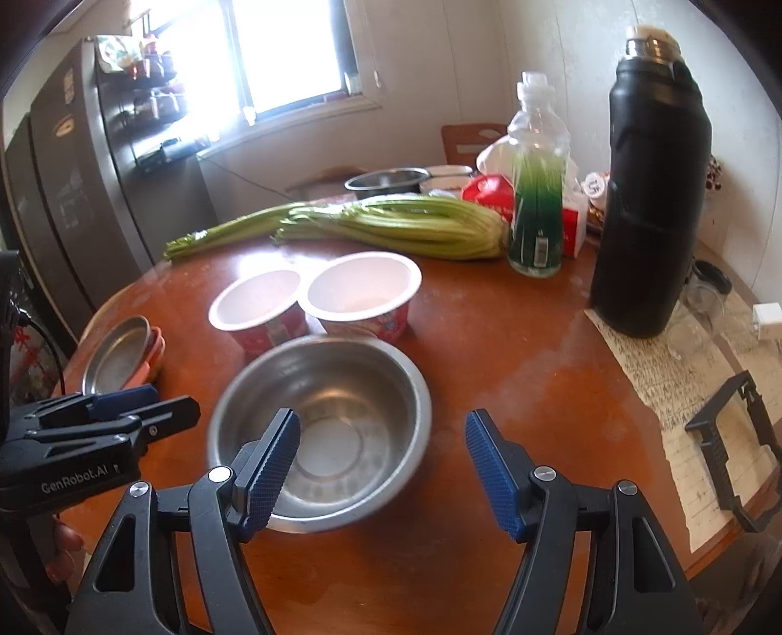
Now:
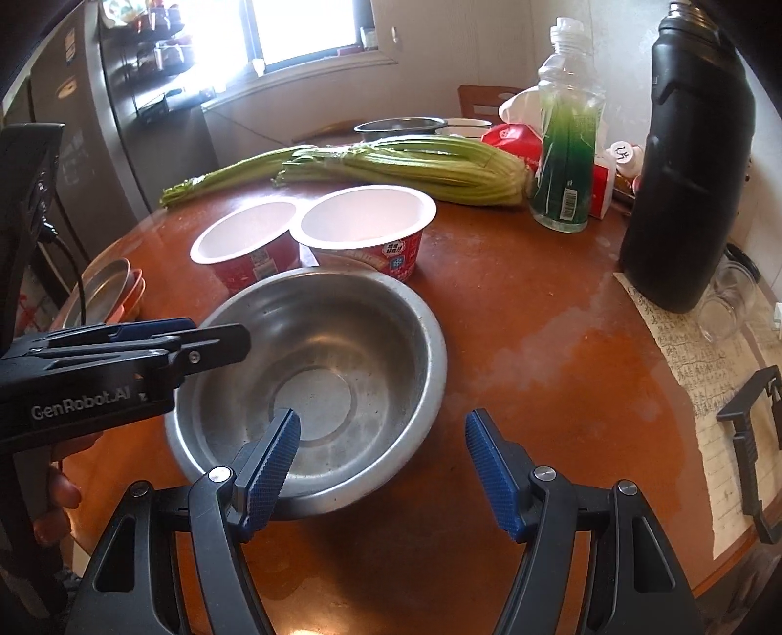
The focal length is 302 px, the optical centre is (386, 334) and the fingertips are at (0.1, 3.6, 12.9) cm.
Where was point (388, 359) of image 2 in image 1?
[387, 408]
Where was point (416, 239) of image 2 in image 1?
[405, 304]
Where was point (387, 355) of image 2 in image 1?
[386, 405]
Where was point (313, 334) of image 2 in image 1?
[323, 390]
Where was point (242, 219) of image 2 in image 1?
[253, 286]
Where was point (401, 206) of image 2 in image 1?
[392, 275]
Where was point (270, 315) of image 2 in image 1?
[286, 376]
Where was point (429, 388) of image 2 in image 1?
[419, 429]
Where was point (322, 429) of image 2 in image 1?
[336, 466]
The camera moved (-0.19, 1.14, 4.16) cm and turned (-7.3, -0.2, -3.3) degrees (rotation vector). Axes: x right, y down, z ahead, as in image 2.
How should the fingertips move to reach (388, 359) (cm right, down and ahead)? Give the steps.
Same point in image 1: (387, 408)
Lens distortion: too large to triangulate
Depth by eye: about 16.6 cm
Right of the camera = (x - centre x) * depth / focal length = (388 - 386) * 16.6 / 302 = 0.1 cm
Down from the camera = (y - centre y) * depth / focal length = (359 - 334) * 16.6 / 302 = 1.4 cm
Offset = (right, down, depth) - fingertips = (0.1, 1.4, 16.6) - (0.1, 3.6, 12.9) = (0.0, -2.2, 3.7) cm
Between the fingers? no
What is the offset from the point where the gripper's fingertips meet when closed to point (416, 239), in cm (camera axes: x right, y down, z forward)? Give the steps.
Same point in image 1: (405, 304)
Lens distortion: too large to triangulate
Depth by eye: about 20.1 cm
Right of the camera: about 2.1 cm
Down from the camera: about -6.6 cm
Offset = (right, down, depth) - fingertips = (2.1, -6.6, 20.1) - (0.1, 3.6, 12.9) = (2.0, -10.2, 7.2) cm
Between the fingers? no
